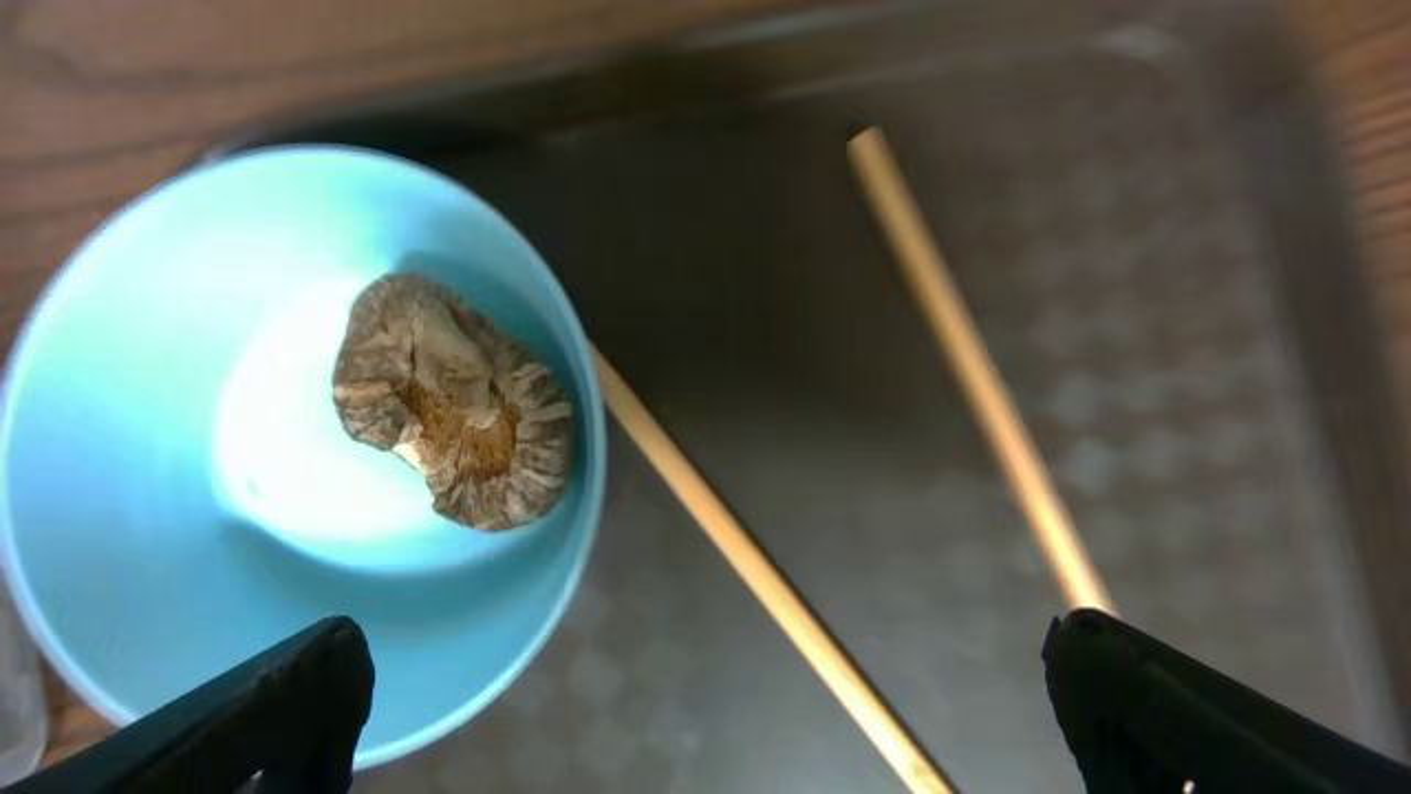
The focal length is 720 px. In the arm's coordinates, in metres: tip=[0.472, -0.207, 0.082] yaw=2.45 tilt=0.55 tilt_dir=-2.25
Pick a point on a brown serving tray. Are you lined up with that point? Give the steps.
Brown serving tray: pixel (1099, 122)
Going straight down, the gripper lands at: (707, 566)
Gap right in the image ≈ 0.099 m
Gap up in the image ≈ 0.113 m
Image right, in the arm's axes = (cos(yaw), sin(yaw)) = (cos(2.45), sin(2.45)) = (-0.770, 0.638)
Image up, in the arm's axes = (-sin(yaw), cos(yaw)) = (-0.638, -0.770)
Move = gap right · image right + gap up · image up = 0.099 · (-0.770, 0.638) + 0.113 · (-0.638, -0.770) = (-0.148, -0.024) m
Goal = tip + move = (0.472, -0.207) + (-0.148, -0.024) = (0.324, -0.231) m
Length of the move = √((-0.148)² + (-0.024)²) = 0.150 m
Lined up (within 0.02 m)? 0.150 ≥ 0.02, so no
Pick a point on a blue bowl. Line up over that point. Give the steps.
Blue bowl: pixel (212, 526)
Going straight down, the gripper lands at: (707, 566)
Gap right in the image ≈ -0.115 m
Gap up in the image ≈ 0.009 m
Image right, in the arm's axes = (cos(yaw), sin(yaw)) = (cos(2.45), sin(2.45)) = (-0.770, 0.638)
Image up, in the arm's axes = (-sin(yaw), cos(yaw)) = (-0.638, -0.770)
Move = gap right · image right + gap up · image up = -0.115 · (-0.770, 0.638) + 0.009 · (-0.638, -0.770) = (0.083, -0.080) m
Goal = tip + move = (0.472, -0.207) + (0.083, -0.080) = (0.555, -0.287) m
Length of the move = √(0.083² + (-0.080)²) = 0.115 m
Lined up before moving (within 0.02 m)? 0.115 ≥ 0.02, so no
